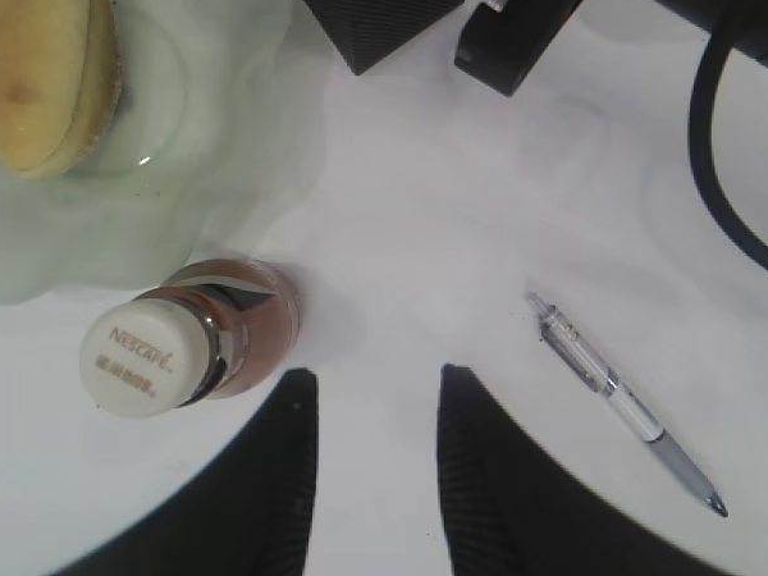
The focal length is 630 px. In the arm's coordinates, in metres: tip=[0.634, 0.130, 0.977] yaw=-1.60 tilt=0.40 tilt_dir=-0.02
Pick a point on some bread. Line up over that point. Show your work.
Bread: pixel (45, 58)
Where the gripper would land: (372, 321)
Offset right in the picture ≈ -0.140 m
Offset up in the picture ≈ 0.117 m
Picture right, in the arm's axes = (cos(yaw), sin(yaw)) = (cos(-1.60), sin(-1.60)) = (-0.029, -1.000)
Picture up, in the arm's axes = (-sin(yaw), cos(yaw)) = (1.000, -0.029)
Move = offset right * picture right + offset up * picture up = -0.140 * (-0.029, -1.000) + 0.117 * (1.000, -0.029) = (0.121, 0.137) m
New position = tip + move = (0.634, 0.130) + (0.121, 0.137) = (0.755, 0.267) m
Length of the move = sqrt(0.121^2 + 0.137^2) = 0.183 m
Lined up before the move (within 0.02 m)? 0.183 >= 0.02, so no
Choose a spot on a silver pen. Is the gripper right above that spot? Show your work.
Silver pen: pixel (560, 333)
Where the gripper would land: (372, 321)
Offset right in the picture ≈ 0.096 m
Offset up in the picture ≈ -0.005 m
Picture right, in the arm's axes = (cos(yaw), sin(yaw)) = (cos(-1.60), sin(-1.60)) = (-0.029, -1.000)
Picture up, in the arm's axes = (-sin(yaw), cos(yaw)) = (1.000, -0.029)
Move = offset right * picture right + offset up * picture up = 0.096 * (-0.029, -1.000) + (-0.005) * (1.000, -0.029) = (-0.008, -0.096) m
New position = tip + move = (0.634, 0.130) + (-0.008, -0.096) = (0.626, 0.034) m
Length of the move = sqrt((-0.008)^2 + (-0.096)^2) = 0.096 m
Lined up (within 0.02 m)? 0.096 >= 0.02, so no
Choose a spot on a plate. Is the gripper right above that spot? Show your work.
Plate: pixel (115, 223)
Where the gripper would land: (372, 321)
Offset right in the picture ≈ -0.132 m
Offset up in the picture ≈ 0.050 m
Picture right, in the arm's axes = (cos(yaw), sin(yaw)) = (cos(-1.60), sin(-1.60)) = (-0.029, -1.000)
Picture up, in the arm's axes = (-sin(yaw), cos(yaw)) = (1.000, -0.029)
Move = offset right * picture right + offset up * picture up = -0.132 * (-0.029, -1.000) + 0.050 * (1.000, -0.029) = (0.054, 0.131) m
New position = tip + move = (0.634, 0.130) + (0.054, 0.131) = (0.688, 0.261) m
Length of the move = sqrt(0.054^2 + 0.131^2) = 0.142 m
Lined up (within 0.02 m)? 0.142 >= 0.02, so no
